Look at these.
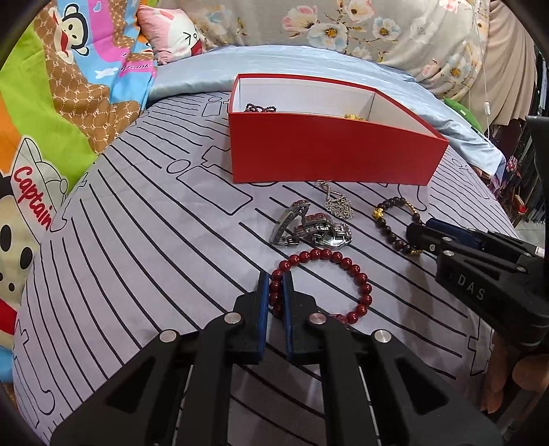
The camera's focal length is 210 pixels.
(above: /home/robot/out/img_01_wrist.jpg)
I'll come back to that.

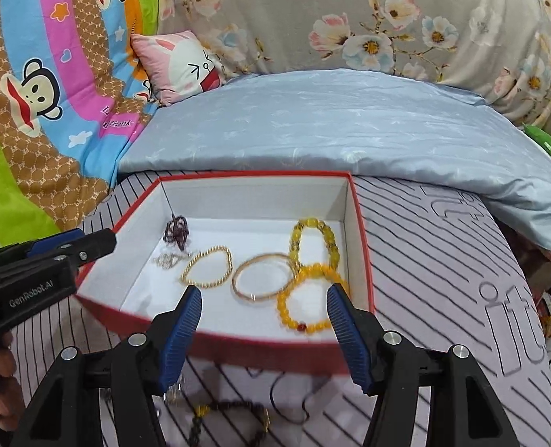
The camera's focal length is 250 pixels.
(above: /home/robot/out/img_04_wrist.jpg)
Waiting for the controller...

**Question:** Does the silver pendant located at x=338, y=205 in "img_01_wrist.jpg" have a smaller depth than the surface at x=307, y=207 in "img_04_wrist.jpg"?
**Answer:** Yes.

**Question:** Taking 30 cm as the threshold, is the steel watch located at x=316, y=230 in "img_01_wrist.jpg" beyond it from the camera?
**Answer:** No.

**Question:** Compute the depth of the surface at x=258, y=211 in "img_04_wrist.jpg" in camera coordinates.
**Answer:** 29.6 cm.

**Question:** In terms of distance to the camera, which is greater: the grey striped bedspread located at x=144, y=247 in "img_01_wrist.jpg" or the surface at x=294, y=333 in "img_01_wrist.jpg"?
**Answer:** The grey striped bedspread located at x=144, y=247 in "img_01_wrist.jpg".

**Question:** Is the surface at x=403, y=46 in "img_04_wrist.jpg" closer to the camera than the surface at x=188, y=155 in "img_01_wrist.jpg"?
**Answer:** No.

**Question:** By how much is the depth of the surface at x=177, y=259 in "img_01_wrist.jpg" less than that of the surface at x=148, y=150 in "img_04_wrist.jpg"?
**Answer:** 31.7 cm.

